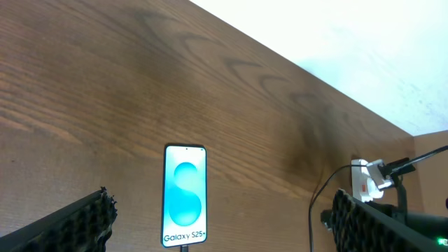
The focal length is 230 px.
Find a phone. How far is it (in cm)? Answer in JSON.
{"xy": [184, 204], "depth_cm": 37.0}
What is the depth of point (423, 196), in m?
0.837
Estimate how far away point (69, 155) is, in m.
0.311
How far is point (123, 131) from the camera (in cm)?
35.5
